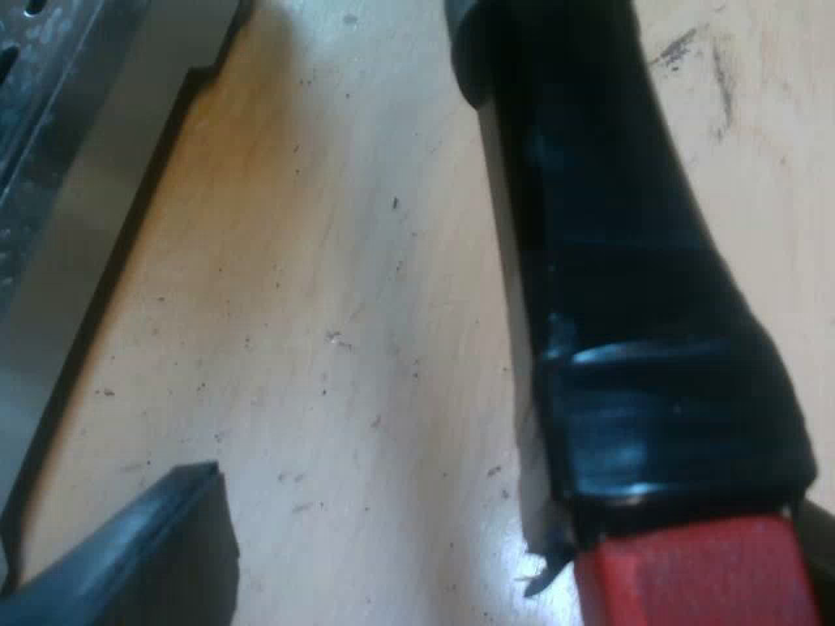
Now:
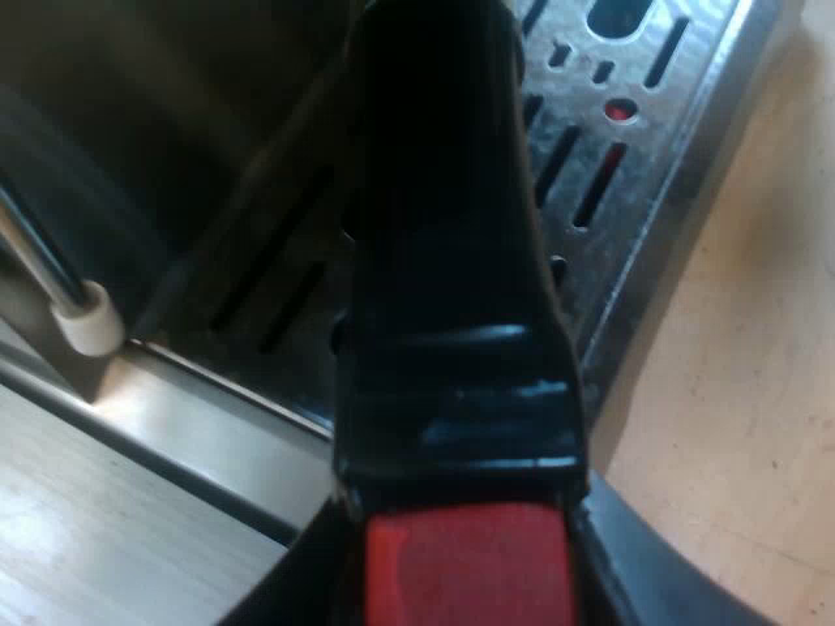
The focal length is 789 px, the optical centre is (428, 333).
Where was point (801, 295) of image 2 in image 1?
[268, 327]
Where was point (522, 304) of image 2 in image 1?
moved
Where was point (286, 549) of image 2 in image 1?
on the gripper
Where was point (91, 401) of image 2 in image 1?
out of view
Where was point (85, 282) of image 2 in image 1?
out of view
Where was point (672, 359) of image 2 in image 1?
[115, 447]
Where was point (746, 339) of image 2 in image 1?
[204, 399]
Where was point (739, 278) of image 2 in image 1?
[196, 324]
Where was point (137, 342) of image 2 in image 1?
out of view
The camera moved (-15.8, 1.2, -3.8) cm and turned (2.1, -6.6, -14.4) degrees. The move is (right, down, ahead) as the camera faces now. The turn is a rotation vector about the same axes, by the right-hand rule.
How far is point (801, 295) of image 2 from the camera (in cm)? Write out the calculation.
In image 1: (268, 327)
Lens distortion: small
With the camera's turn undone = (268, 327) rotated by (-2.1, 6.6, 14.4) degrees = (363, 328)
Shift in x = 363 − 801 = -438 px
Pixels from centre = 363 − 428 = -65 px
Depth = (focal length × move right − pixels from centre × move ahead) ÷ shift = (789 × (-15.8) − (-65) × (-3.8)) ÷ (-438) = (-12466.2 − 247) ÷ (-438) = -12713.2 ÷ (-438) = 29.0 cm
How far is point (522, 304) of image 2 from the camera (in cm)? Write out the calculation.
In image 1: it moved, so can't triangulate
Estimated depth ≈ 9.6 cm
